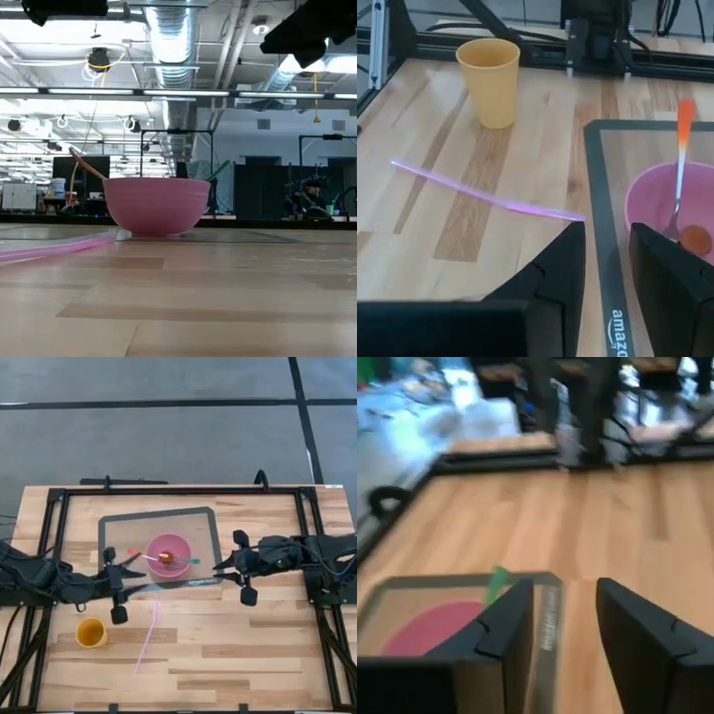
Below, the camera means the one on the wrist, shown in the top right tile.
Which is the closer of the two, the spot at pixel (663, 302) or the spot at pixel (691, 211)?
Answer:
spot at pixel (663, 302)
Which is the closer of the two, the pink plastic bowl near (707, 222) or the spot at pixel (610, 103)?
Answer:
pink plastic bowl near (707, 222)
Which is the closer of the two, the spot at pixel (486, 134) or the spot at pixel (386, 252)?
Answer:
spot at pixel (386, 252)
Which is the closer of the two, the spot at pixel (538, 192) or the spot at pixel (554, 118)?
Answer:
spot at pixel (538, 192)
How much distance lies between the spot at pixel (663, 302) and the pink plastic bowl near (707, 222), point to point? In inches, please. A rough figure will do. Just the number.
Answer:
13
